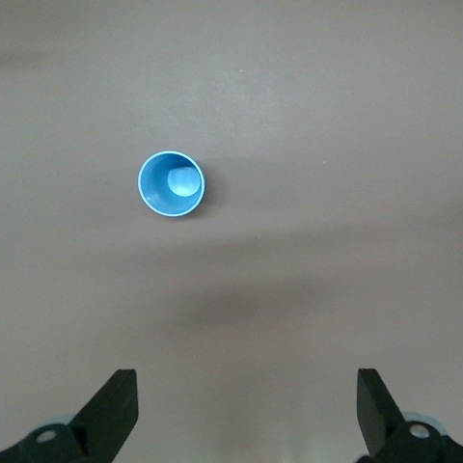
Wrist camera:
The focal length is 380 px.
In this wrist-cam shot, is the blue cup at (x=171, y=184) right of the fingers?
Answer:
No
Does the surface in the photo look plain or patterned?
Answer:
Plain, with faint smudgy shading
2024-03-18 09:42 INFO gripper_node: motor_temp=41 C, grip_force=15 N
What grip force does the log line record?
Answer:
The log line records a grip force of 15 N.
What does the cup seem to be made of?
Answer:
Smooth plastic
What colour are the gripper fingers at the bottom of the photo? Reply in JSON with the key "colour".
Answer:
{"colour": "black"}
